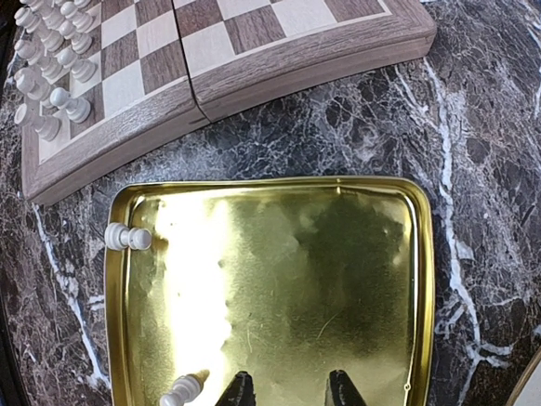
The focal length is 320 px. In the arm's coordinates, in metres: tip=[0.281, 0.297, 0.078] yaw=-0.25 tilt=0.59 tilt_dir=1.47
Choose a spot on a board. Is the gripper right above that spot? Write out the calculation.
Board: pixel (184, 64)
Where the gripper would land: (303, 342)
Offset right in the picture ~ -0.062 m
Offset up in the picture ~ 0.150 m
Picture right, in the arm's axes = (cos(yaw), sin(yaw)) = (cos(-0.25), sin(-0.25)) = (0.969, -0.247)
Picture up, in the arm's axes = (-sin(yaw), cos(yaw)) = (0.247, 0.969)
Move = offset right * picture right + offset up * picture up = -0.062 * (0.969, -0.247) + 0.150 * (0.247, 0.969) = (-0.023, 0.161) m
Goal = tip + move = (0.281, 0.297) + (-0.023, 0.161) = (0.258, 0.458) m
Distance to move = sqrt((-0.023)**2 + 0.161**2) = 0.163 m
Lined up (within 0.02 m)? 0.163 >= 0.02, so no
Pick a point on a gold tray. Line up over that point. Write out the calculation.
Gold tray: pixel (292, 281)
Where the gripper would land: (303, 342)
Offset right in the picture ~ -0.005 m
Offset up in the picture ~ 0.032 m
Picture right, in the arm's axes = (cos(yaw), sin(yaw)) = (cos(-0.25), sin(-0.25)) = (0.969, -0.247)
Picture up, in the arm's axes = (-sin(yaw), cos(yaw)) = (0.247, 0.969)
Move = offset right * picture right + offset up * picture up = -0.005 * (0.969, -0.247) + 0.032 * (0.247, 0.969) = (0.003, 0.032) m
Goal = tip + move = (0.281, 0.297) + (0.003, 0.032) = (0.284, 0.329) m
Distance to move = sqrt(0.003**2 + 0.032**2) = 0.032 m
Lined up to begin with (within 0.02 m)? 0.032 >= 0.02, so no
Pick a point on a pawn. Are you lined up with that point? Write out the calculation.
Pawn: pixel (77, 107)
Where the gripper would land: (303, 342)
Offset right in the picture ~ -0.132 m
Offset up in the picture ~ 0.132 m
Picture right, in the arm's axes = (cos(yaw), sin(yaw)) = (cos(-0.25), sin(-0.25)) = (0.969, -0.247)
Picture up, in the arm's axes = (-sin(yaw), cos(yaw)) = (0.247, 0.969)
Move = offset right * picture right + offset up * picture up = -0.132 * (0.969, -0.247) + 0.132 * (0.247, 0.969) = (-0.095, 0.161) m
Goal = tip + move = (0.281, 0.297) + (-0.095, 0.161) = (0.186, 0.458) m
Distance to move = sqrt((-0.095)**2 + 0.161**2) = 0.187 m
Lined up (within 0.02 m)? 0.187 >= 0.02, so no
